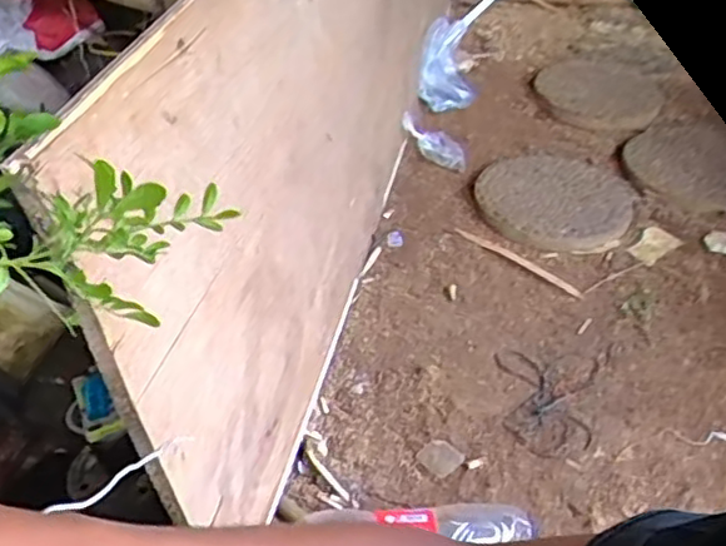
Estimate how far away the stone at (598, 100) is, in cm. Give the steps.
Opposite edges: (533, 89), (664, 102)
Actual size ≈ 28.4 cm
Apparent size = √((664 − 533)² + (102 − 89)²) = 132 px
Focal length ≈ 750 px
Distance from the camera = focal length × actual size / apparent size = 750 × 28.4 / 132 = 161.4 cm
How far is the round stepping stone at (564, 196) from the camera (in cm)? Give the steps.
Opposite edges: (472, 186), (633, 218)
Actual size ≈ 30.0 cm
Apparent size = √((633 − 472)² + (218 − 186)²) = 164 px
Distance from the camera = focal length × actual size / apparent size = 750 × 30.0 / 164 = 137.2 cm
